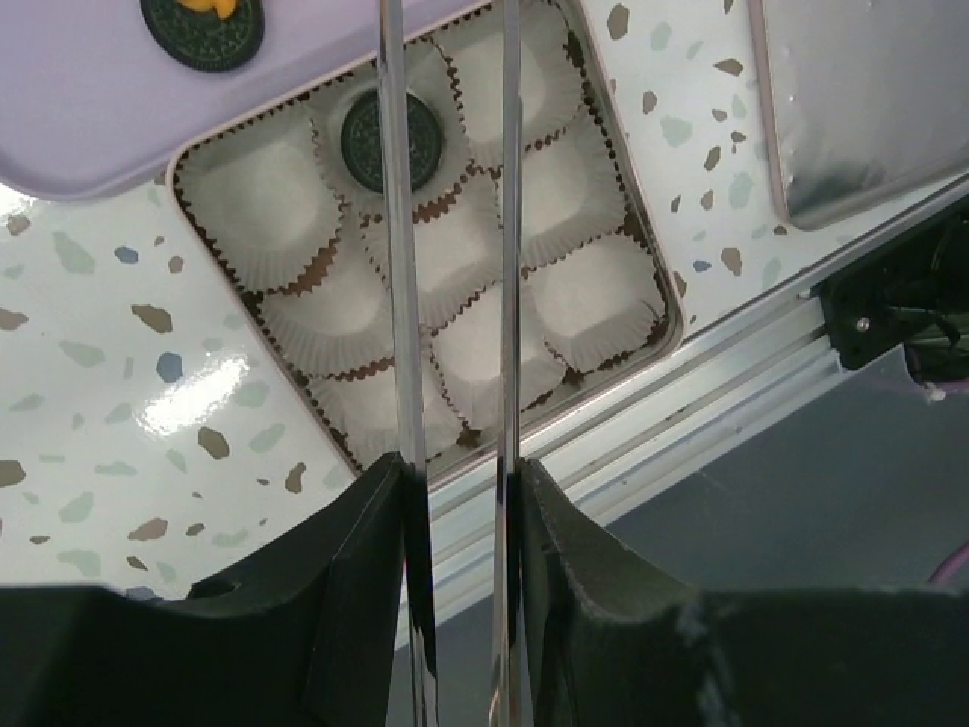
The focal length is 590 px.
Would you agree or disagree with calling it a mistake to say the black cookie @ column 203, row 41 is right of the gripper from the camera's view? Agree
Which side, left or right, should the arm veer to deliberately nudge the black cookie? Left
